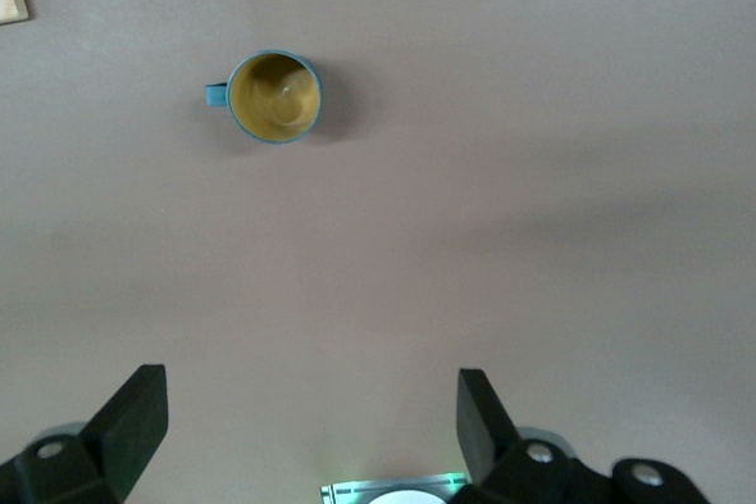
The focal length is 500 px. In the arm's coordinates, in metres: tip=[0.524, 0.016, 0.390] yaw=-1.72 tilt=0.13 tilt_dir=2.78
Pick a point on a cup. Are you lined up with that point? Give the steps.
Cup: at (273, 92)
Going straight down, the gripper lands at: (345, 165)
Gap right in the image ≈ -0.075 m
Gap up in the image ≈ 0.079 m
Image right, in the arm's axes = (cos(yaw), sin(yaw)) = (cos(-1.72), sin(-1.72)) = (-0.149, -0.989)
Image up, in the arm's axes = (-sin(yaw), cos(yaw)) = (0.989, -0.149)
Move = gap right × image right + gap up × image up = -0.075 × (-0.149, -0.989) + 0.079 × (0.989, -0.149) = (0.089, 0.062) m
Goal = tip + move = (0.524, 0.016) + (0.089, 0.062) = (0.613, 0.078) m
Distance to move = √(0.089² + 0.062²) = 0.108 m
Lined up (within 0.02 m)? 0.108 ≥ 0.02, so no
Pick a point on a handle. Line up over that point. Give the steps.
Handle: at (215, 92)
Going straight down, the gripper lands at: (345, 165)
Gap right in the image ≈ -0.112 m
Gap up in the image ≈ 0.082 m
Image right, in the arm's axes = (cos(yaw), sin(yaw)) = (cos(-1.72), sin(-1.72)) = (-0.149, -0.989)
Image up, in the arm's axes = (-sin(yaw), cos(yaw)) = (0.989, -0.149)
Move = gap right × image right + gap up × image up = -0.112 × (-0.149, -0.989) + 0.082 × (0.989, -0.149) = (0.098, 0.099) m
Goal = tip + move = (0.524, 0.016) + (0.098, 0.099) = (0.622, 0.115) m
Distance to move = √(0.098² + 0.099²) = 0.139 m
Lined up before the move (within 0.02 m)? 0.139 ≥ 0.02, so no
